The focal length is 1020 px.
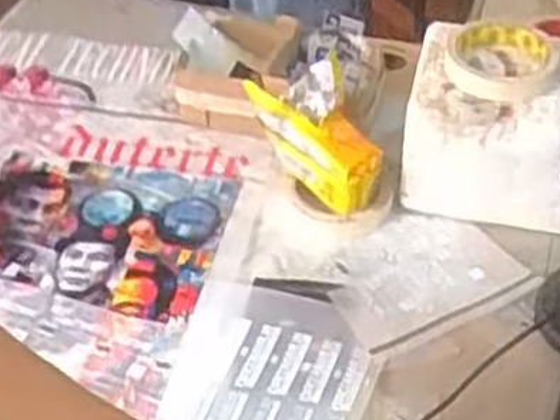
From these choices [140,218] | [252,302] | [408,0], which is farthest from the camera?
[408,0]

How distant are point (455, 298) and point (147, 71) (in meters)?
0.446

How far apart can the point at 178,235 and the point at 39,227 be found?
121 mm

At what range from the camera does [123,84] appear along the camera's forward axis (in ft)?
3.560

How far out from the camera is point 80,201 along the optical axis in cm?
93.3

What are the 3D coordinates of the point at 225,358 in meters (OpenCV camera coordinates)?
(-0.040, 0.111, 0.770)

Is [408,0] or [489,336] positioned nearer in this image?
[489,336]

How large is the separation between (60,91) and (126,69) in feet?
0.257

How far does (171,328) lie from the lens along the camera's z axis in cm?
80.5

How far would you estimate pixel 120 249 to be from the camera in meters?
0.881

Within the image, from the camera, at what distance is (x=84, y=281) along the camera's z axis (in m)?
0.858

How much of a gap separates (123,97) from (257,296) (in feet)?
1.092

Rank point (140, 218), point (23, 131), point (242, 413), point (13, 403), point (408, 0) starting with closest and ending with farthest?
point (13, 403) → point (242, 413) → point (140, 218) → point (23, 131) → point (408, 0)

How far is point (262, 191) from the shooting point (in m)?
0.936

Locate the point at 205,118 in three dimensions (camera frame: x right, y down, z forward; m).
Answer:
(-0.069, -0.087, 0.991)

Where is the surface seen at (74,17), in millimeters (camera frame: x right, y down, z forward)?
(-219, -208, 1144)

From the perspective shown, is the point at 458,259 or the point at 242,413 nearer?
the point at 242,413

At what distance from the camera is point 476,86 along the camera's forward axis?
32.91 inches

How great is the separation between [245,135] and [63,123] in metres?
0.176

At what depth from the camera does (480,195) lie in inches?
34.50

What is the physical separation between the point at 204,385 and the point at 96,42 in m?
0.491

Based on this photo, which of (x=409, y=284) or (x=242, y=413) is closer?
(x=242, y=413)

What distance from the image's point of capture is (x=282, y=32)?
1032mm
